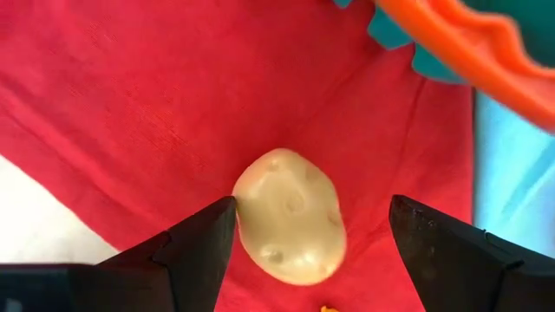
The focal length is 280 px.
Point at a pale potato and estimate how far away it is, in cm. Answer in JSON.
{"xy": [290, 216], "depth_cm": 10.5}
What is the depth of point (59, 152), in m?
0.114
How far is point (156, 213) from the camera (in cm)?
12.4
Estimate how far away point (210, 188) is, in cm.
12.7
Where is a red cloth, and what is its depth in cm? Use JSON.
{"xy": [130, 103], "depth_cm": 11.7}
